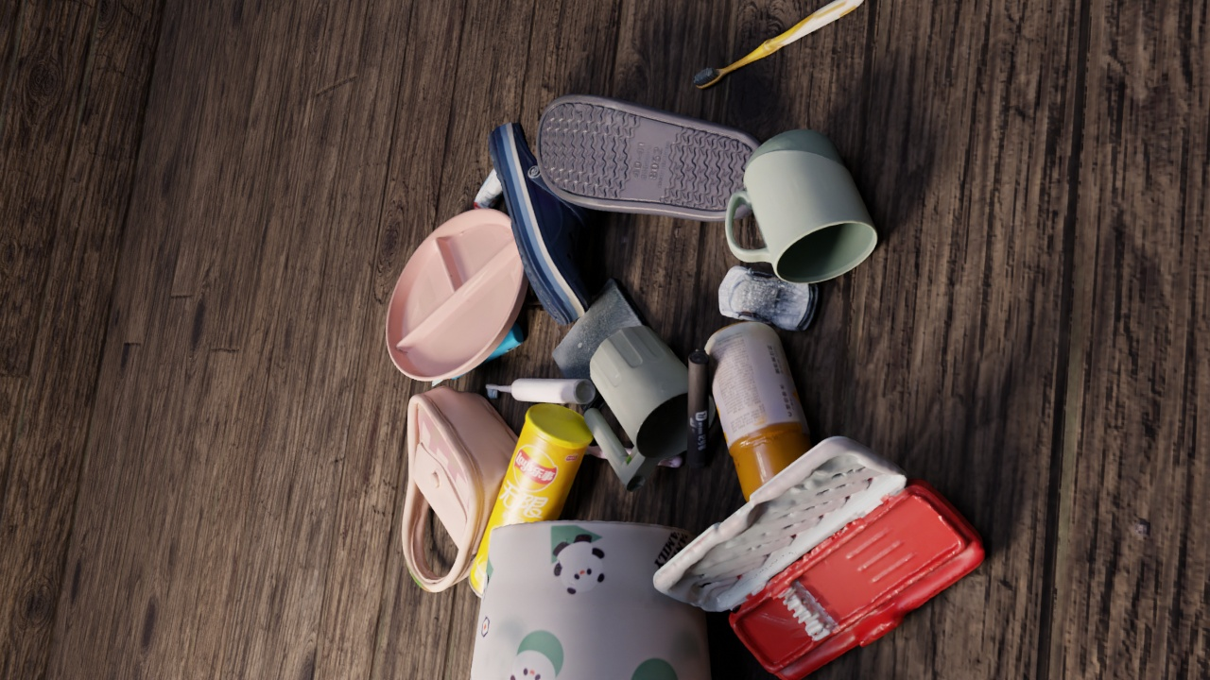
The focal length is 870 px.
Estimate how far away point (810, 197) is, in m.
0.67
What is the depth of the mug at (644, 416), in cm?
81.7
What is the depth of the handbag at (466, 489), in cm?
103.2
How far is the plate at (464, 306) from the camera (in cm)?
105.9
